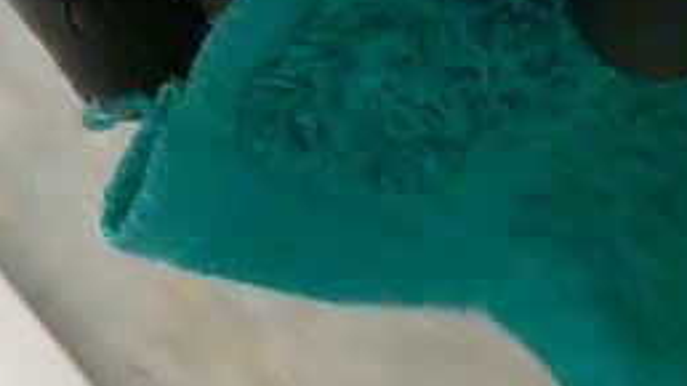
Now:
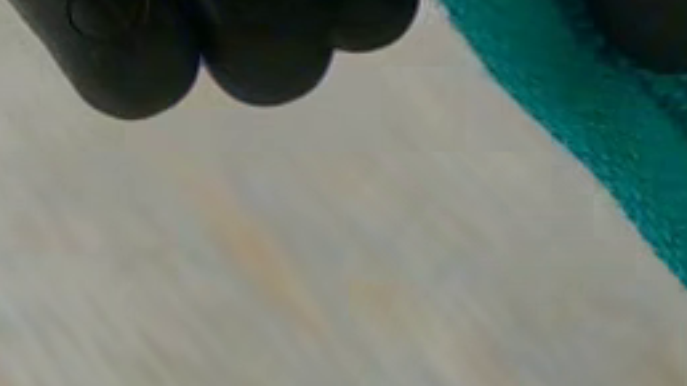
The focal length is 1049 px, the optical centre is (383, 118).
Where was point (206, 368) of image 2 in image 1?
[471, 347]
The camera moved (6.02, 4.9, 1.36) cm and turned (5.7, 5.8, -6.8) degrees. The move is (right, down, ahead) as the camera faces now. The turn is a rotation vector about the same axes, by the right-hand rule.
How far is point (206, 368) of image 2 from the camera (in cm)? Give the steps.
In image 1: (471, 347)
Lens distortion: small
Corrected for the turn = (471, 347) rotated by (-5.7, -5.8, 6.8) degrees = (331, 461)
Parallax in x = 331 - 206 = 125 px
Pixels from centre = 331 - 383 = -52 px
Depth = (focal length * move right - pixels from centre * move ahead) / parallax = (1049 * 6.02 - (-52) * 1.36) / 125 = (6314.98 - (-70.72)) / 125 = 6385.7 / 125 = 51.1 cm
